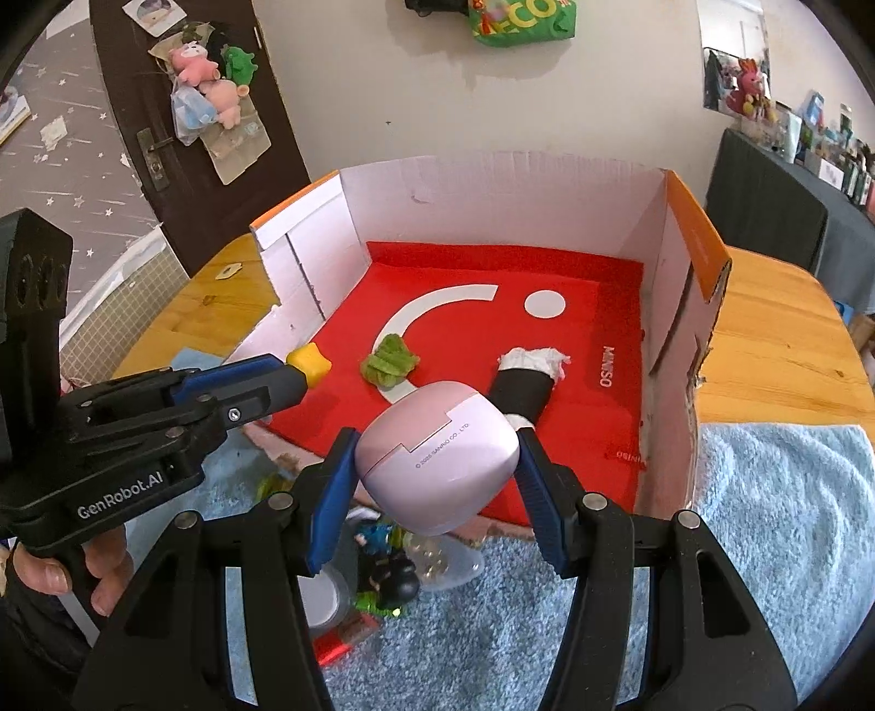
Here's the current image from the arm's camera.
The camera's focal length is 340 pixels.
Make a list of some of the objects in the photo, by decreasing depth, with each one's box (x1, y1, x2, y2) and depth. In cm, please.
red cardboard box: [232, 153, 731, 518], 23.2 cm
green plush toy: [360, 334, 420, 388], 21.1 cm
black and white cloth roll: [487, 347, 570, 430], 18.2 cm
black plastic toy: [360, 550, 421, 610], 11.9 cm

